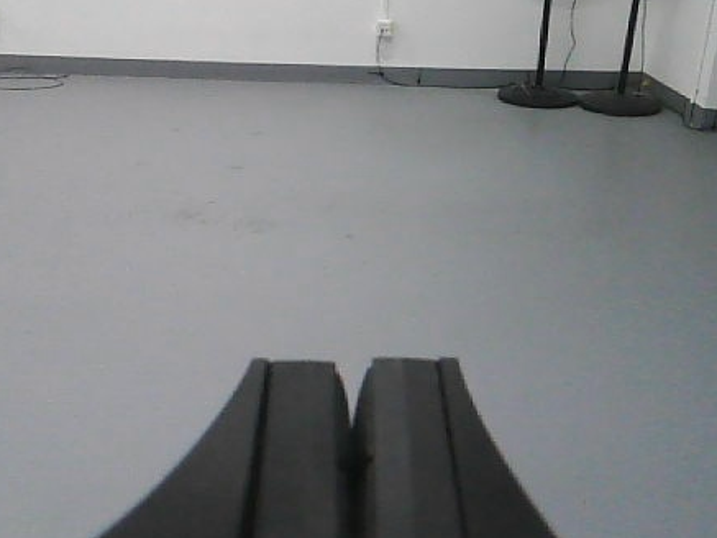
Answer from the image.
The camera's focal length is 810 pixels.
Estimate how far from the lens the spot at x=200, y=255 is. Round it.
Approx. 2.25m.
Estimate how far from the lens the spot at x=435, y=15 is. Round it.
Approx. 4.04m.
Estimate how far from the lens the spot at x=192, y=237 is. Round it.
Approx. 2.36m.
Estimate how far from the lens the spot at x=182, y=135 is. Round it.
Approx. 3.27m.
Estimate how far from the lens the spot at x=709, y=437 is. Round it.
Approx. 1.61m.
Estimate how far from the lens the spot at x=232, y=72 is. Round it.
Approx. 4.16m.
